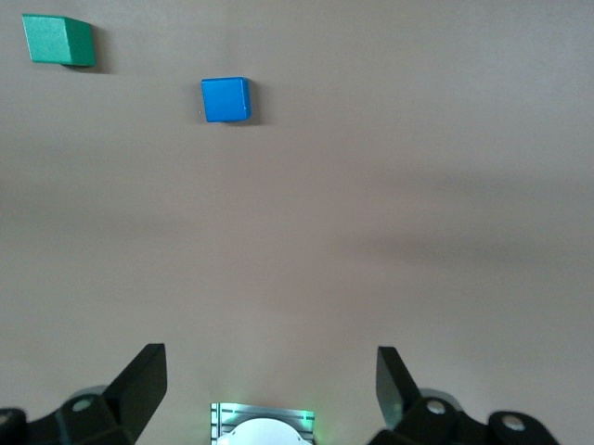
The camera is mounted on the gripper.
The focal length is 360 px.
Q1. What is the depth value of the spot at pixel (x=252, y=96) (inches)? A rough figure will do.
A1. 18 inches

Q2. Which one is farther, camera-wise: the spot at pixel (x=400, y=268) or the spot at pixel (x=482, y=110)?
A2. The spot at pixel (x=400, y=268)

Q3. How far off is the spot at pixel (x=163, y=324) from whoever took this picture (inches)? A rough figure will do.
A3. 24 inches

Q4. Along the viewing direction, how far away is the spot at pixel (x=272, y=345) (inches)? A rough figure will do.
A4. 24 inches

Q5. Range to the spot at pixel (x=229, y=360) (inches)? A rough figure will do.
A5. 25 inches

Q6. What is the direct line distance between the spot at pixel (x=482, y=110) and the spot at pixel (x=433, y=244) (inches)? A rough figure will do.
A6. 8 inches

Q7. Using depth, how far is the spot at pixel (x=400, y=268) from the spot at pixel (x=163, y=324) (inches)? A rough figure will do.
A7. 16 inches

